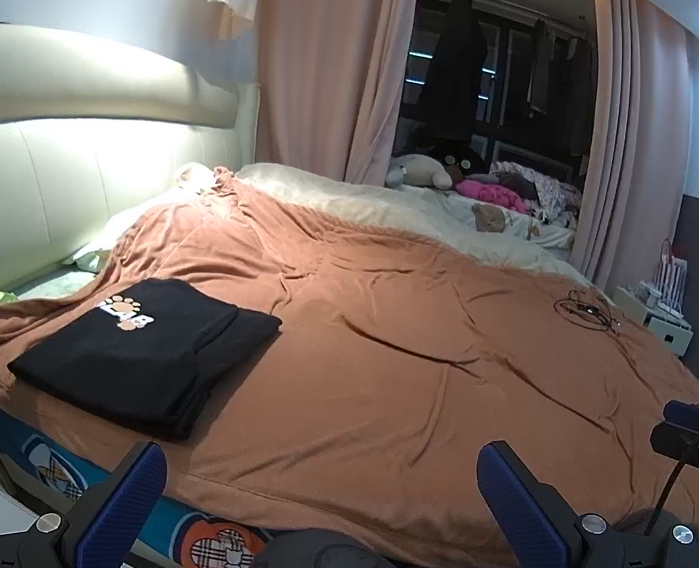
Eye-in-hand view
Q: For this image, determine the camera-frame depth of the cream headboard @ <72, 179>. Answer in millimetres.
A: 692 millimetres
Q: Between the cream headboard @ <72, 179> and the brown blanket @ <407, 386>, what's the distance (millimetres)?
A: 864 millimetres
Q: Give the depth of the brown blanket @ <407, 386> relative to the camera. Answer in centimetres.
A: 52.6 centimetres
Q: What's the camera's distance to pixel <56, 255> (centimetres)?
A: 68.5 centimetres
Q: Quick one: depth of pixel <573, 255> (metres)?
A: 1.818 metres
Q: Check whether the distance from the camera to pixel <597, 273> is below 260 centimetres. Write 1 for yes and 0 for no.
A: 1
